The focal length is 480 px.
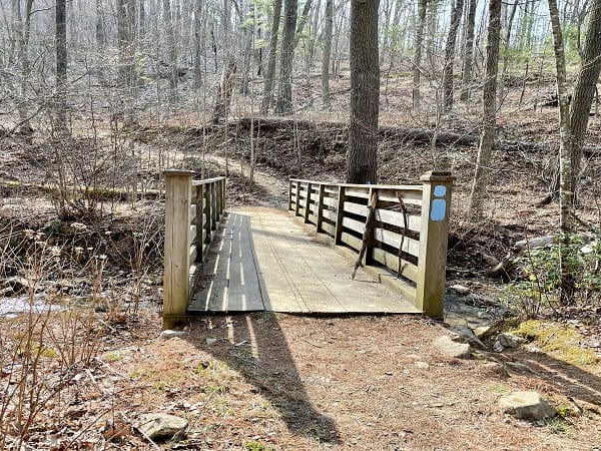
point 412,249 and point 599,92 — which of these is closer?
point 412,249

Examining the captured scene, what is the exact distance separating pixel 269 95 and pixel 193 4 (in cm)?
1722

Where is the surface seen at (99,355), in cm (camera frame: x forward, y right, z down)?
(338, -144, 93)

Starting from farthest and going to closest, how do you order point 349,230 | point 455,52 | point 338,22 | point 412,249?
point 338,22 > point 455,52 > point 349,230 > point 412,249

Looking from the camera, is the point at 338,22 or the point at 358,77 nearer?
the point at 358,77

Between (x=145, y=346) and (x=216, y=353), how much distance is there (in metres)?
0.74

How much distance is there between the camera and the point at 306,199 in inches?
414

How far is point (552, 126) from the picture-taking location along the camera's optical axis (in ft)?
51.1

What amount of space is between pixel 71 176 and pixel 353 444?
972 cm

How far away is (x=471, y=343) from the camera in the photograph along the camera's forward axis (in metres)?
3.94

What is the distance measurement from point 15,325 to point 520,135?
14.7m

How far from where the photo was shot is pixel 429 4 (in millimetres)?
18700

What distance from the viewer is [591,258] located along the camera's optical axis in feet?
16.7

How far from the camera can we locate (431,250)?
4.21m

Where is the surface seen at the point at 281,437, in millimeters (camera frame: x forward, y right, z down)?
(2307, -91, 1024)

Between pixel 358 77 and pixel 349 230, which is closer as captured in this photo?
pixel 349 230

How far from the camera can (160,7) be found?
3361cm

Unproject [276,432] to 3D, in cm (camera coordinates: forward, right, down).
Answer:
(235, -12, 102)

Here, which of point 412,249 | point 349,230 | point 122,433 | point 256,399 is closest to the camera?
point 122,433

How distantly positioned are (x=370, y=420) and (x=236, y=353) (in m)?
1.13

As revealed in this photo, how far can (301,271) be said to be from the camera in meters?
5.73

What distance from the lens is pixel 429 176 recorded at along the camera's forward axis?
164 inches

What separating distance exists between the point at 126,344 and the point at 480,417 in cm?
297
